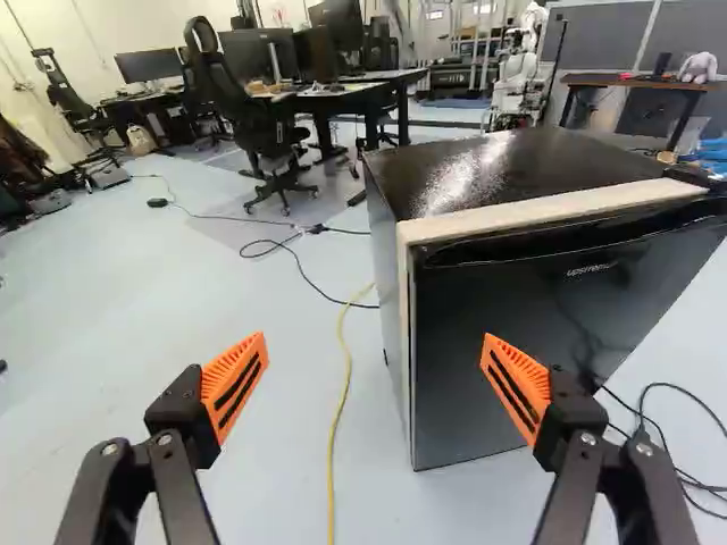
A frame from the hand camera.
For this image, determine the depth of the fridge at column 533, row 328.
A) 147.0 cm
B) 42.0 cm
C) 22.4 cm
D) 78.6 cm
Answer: B)
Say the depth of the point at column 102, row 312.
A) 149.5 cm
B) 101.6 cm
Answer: A)
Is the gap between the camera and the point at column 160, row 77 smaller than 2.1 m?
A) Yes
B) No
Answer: B)
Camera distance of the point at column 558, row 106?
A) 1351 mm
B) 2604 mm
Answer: B)
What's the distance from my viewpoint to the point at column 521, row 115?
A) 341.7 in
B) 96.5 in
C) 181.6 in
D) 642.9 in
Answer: B)
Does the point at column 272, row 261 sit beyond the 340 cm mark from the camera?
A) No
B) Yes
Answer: A)
